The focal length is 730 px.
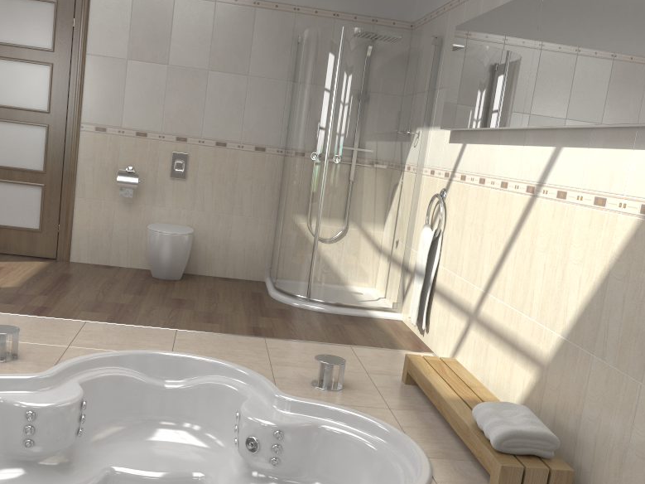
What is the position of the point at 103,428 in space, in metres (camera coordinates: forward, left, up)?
(3.40, 1.04, -0.88)

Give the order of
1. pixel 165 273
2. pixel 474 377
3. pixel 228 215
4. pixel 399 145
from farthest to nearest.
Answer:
pixel 228 215 → pixel 165 273 → pixel 399 145 → pixel 474 377

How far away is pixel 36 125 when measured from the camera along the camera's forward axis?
5451 mm

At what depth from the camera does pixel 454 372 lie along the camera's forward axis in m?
3.51

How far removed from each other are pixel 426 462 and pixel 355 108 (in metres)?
2.78

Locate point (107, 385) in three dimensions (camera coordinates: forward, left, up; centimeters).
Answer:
(339, 101, -67)

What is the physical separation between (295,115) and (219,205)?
98 centimetres

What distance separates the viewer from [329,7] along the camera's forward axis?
5.62 metres

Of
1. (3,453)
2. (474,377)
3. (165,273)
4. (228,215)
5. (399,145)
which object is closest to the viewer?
(3,453)

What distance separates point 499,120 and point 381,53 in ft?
5.07

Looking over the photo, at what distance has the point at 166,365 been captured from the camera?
3.58 metres

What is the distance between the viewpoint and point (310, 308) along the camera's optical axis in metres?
5.05

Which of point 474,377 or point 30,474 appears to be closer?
point 30,474

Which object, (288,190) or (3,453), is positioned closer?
(3,453)

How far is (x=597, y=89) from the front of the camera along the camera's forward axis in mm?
2662

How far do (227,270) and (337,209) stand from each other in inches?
49.7

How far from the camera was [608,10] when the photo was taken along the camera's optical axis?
2.65m

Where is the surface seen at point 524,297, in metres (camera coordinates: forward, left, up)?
(3.24, -0.88, -0.24)

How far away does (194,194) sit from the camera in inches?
224

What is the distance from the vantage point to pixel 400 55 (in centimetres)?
488

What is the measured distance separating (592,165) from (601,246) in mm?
330

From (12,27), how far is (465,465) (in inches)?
178

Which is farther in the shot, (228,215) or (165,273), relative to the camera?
(228,215)
